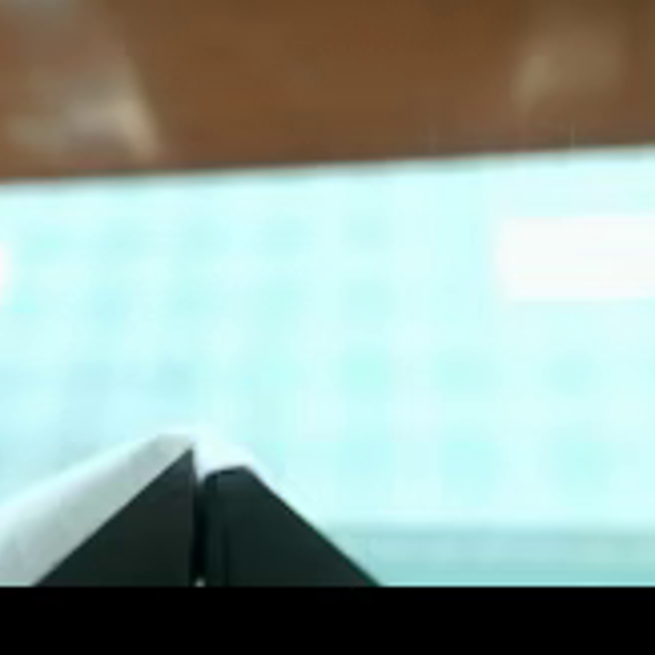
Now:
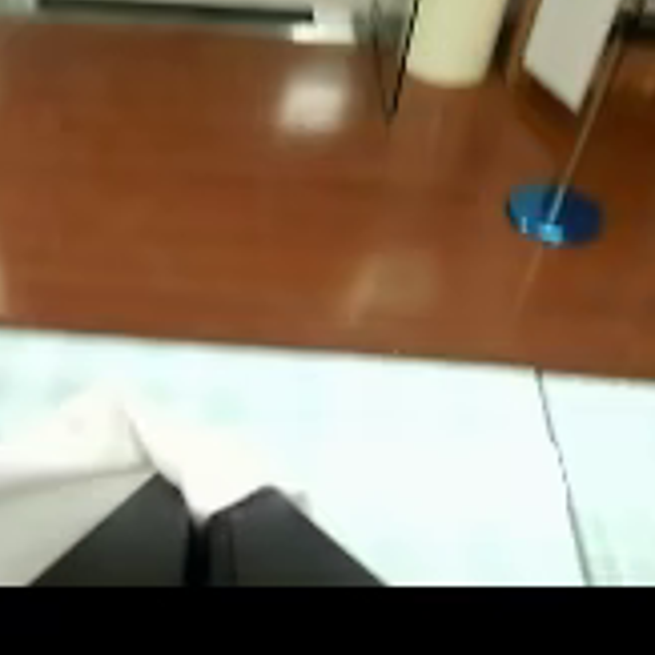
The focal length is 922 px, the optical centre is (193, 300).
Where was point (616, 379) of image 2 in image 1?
out of view
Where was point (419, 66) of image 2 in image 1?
out of view
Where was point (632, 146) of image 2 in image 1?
out of view
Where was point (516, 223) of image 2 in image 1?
out of view
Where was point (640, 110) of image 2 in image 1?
out of view
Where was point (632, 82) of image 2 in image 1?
out of view
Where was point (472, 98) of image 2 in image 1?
out of view
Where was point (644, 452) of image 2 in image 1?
out of view
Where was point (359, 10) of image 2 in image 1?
out of view
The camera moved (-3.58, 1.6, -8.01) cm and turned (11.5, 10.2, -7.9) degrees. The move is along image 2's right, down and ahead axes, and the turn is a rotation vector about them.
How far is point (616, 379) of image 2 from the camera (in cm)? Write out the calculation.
Match in image 1: out of view, so can't triangulate
Depth ≈ 92.8 cm
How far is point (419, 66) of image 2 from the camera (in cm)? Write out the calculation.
Match in image 1: out of view, so can't triangulate
Depth ≈ 135.2 cm
